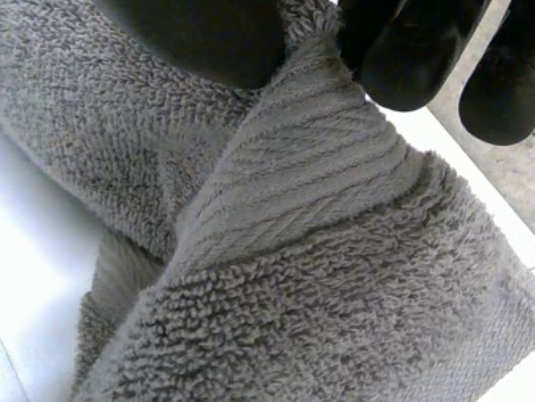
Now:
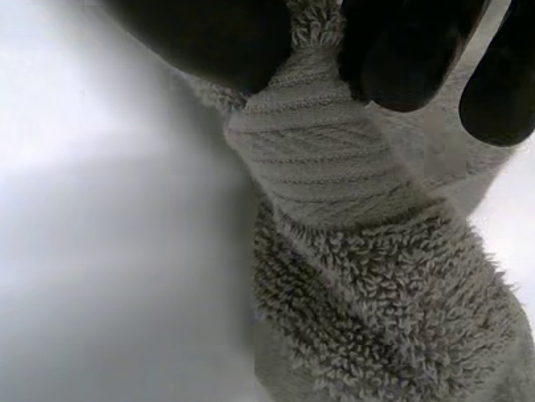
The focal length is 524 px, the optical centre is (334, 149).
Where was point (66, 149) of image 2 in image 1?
out of view
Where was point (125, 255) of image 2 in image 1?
out of view
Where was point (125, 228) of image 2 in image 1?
out of view
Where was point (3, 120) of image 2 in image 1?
out of view
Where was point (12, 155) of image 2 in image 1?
out of view
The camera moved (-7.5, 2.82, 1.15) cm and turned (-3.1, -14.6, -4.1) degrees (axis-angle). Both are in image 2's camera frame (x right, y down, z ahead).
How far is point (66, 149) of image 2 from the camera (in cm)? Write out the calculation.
Same point in image 1: out of view, so can't triangulate
Estimated depth: about 18.7 cm
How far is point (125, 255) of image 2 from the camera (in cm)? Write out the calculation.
Same point in image 1: out of view, so can't triangulate
Estimated depth: about 17.7 cm
